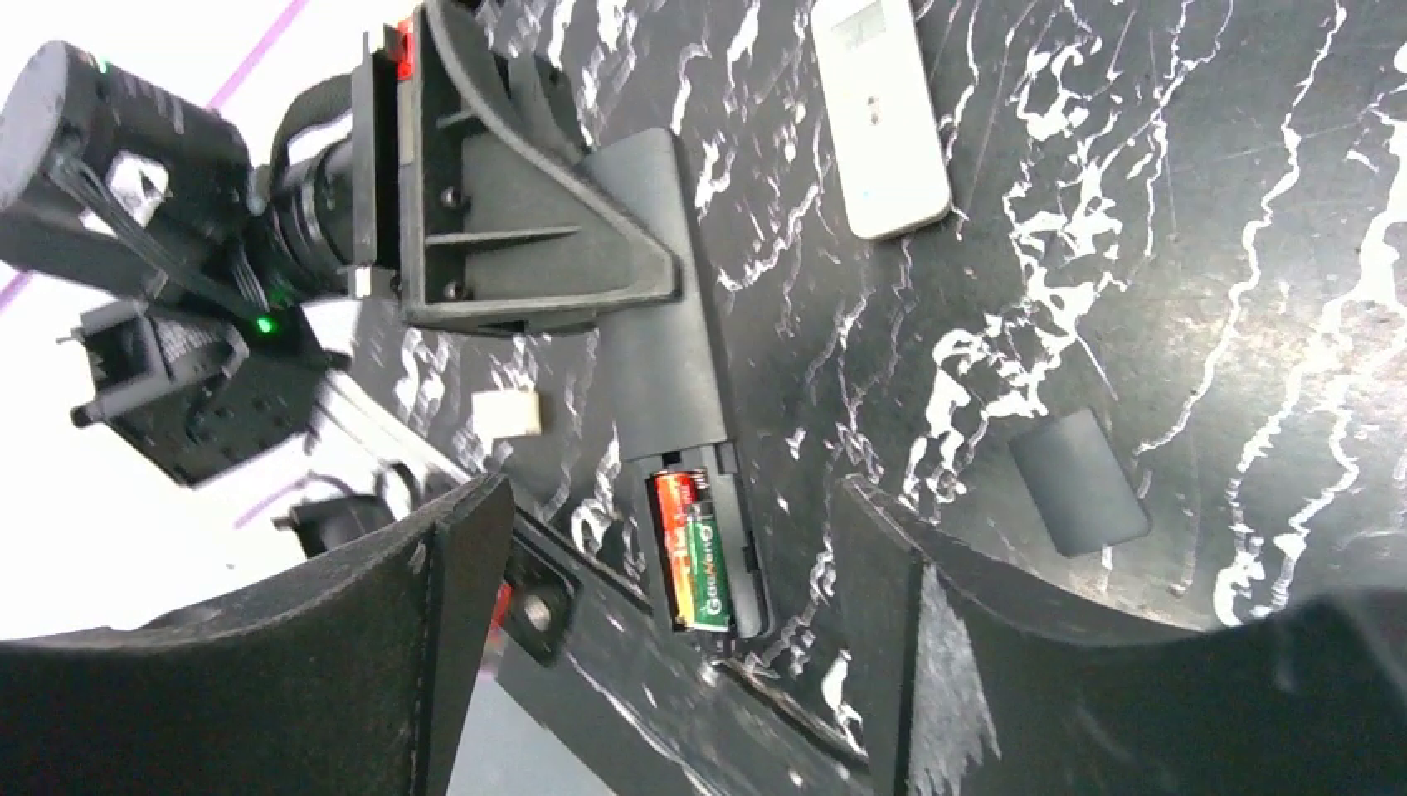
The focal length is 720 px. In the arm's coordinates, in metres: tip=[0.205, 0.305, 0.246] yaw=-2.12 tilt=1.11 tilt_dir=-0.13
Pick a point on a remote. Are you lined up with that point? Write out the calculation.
Remote: at (896, 191)
Going straight down, the gripper lands at: (994, 475)
Gap right in the picture ≈ -0.033 m
Gap up in the picture ≈ 0.136 m
Picture right, in the arm's axes = (cos(yaw), sin(yaw)) = (cos(-2.12), sin(-2.12)) = (-0.522, -0.853)
Picture up, in the arm's axes = (-sin(yaw), cos(yaw)) = (0.853, -0.522)
Move = gap right × picture right + gap up × picture up = -0.033 × (-0.522, -0.853) + 0.136 × (0.853, -0.522) = (0.133, -0.043) m
Target = tip + move = (0.205, 0.305) + (0.133, -0.043) = (0.338, 0.262) m
Distance to move = √(0.133² + (-0.043)²) = 0.140 m
Lined up (within 0.02 m)? 0.140 ≥ 0.02, so no
